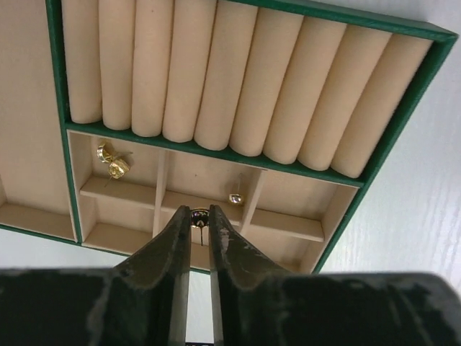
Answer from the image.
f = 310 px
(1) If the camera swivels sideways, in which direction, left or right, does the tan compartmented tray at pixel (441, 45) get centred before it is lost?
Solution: right
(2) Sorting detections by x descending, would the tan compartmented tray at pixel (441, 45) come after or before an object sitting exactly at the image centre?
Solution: before
